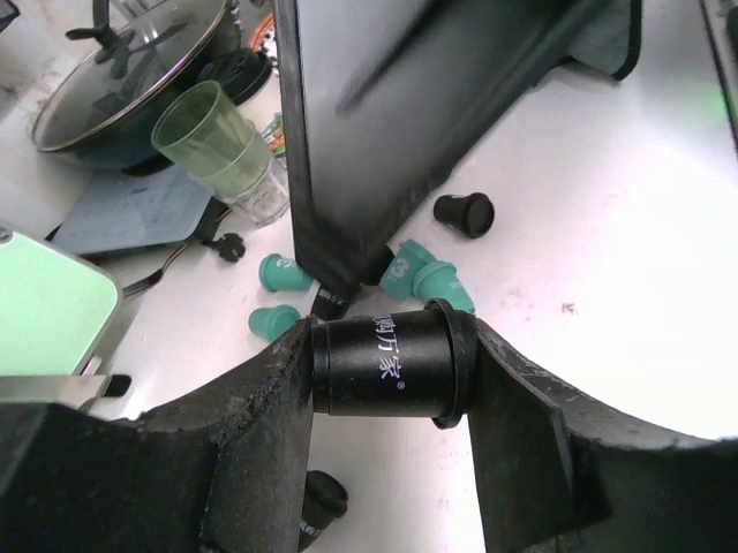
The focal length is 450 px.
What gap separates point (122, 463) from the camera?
41mm

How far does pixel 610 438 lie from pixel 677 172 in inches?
13.51

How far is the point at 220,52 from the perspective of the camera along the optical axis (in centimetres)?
49.5

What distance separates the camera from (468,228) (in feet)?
1.16

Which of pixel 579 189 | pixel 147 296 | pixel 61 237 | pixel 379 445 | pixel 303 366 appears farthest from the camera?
pixel 61 237

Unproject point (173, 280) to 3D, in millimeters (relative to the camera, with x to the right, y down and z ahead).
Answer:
(-224, 3, 513)

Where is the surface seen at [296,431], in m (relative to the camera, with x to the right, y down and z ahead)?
(-0.017, 0.036, 0.106)

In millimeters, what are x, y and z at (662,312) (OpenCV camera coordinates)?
(183, 22, 280)

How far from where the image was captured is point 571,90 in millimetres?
416

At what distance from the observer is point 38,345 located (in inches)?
15.88

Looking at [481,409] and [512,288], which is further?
[512,288]

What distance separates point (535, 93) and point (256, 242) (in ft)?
1.05

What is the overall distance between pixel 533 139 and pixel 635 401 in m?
0.24

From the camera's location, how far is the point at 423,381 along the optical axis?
117 millimetres

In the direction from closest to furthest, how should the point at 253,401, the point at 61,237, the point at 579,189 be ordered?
the point at 253,401 → the point at 579,189 → the point at 61,237

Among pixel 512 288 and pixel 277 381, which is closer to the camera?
pixel 277 381

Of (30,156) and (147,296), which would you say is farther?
(30,156)

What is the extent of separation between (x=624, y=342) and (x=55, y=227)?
676mm

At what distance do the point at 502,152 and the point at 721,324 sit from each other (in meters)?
0.22

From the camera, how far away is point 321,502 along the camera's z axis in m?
0.27

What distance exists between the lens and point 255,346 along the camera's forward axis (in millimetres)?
407

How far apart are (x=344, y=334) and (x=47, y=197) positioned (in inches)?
25.55

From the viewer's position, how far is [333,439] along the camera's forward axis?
1.068 feet
